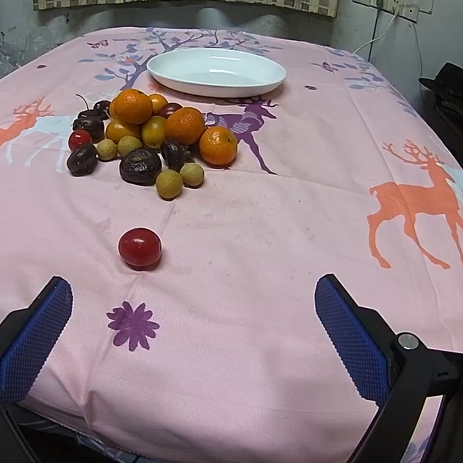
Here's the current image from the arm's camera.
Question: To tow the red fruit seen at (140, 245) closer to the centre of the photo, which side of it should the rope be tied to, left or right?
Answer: Right

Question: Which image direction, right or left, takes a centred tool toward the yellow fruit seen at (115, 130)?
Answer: Left

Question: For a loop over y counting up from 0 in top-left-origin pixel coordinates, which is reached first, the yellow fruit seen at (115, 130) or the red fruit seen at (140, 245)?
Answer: The yellow fruit

